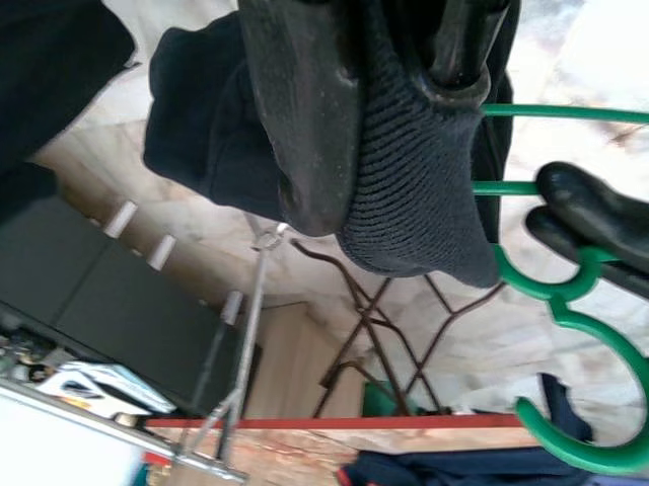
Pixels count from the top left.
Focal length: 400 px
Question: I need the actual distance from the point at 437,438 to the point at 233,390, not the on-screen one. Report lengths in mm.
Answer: I get 389 millimeters.

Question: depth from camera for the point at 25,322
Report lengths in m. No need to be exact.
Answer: 1.03 meters or so.

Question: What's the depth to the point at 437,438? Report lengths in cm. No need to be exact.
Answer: The point at 437,438 sits about 69 centimeters away.

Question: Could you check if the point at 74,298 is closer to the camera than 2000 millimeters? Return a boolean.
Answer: true

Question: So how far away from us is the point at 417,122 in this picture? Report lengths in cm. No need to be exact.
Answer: Depth: 7 centimeters.

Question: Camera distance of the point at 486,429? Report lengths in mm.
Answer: Around 618 millimeters.

